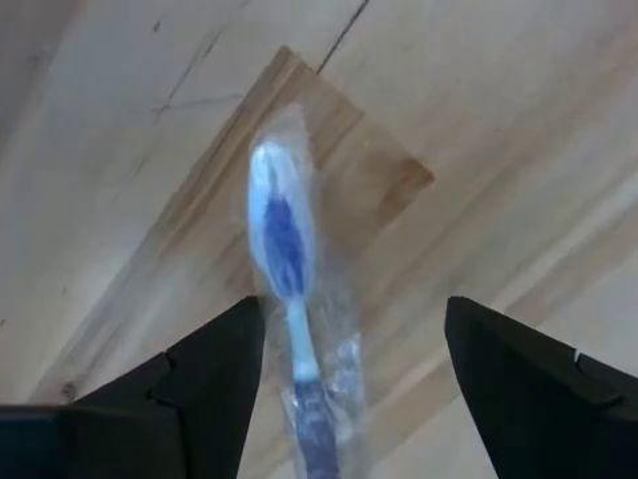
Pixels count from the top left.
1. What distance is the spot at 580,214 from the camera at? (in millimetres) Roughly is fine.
114 millimetres
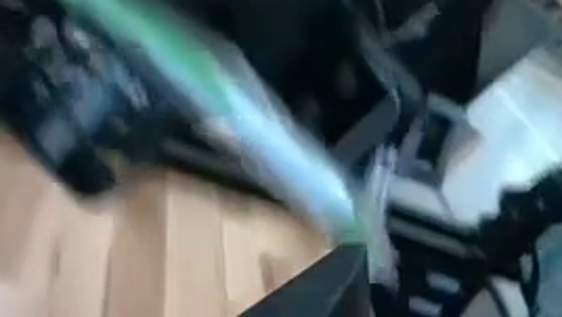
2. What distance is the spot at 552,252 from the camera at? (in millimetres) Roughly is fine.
2713 millimetres
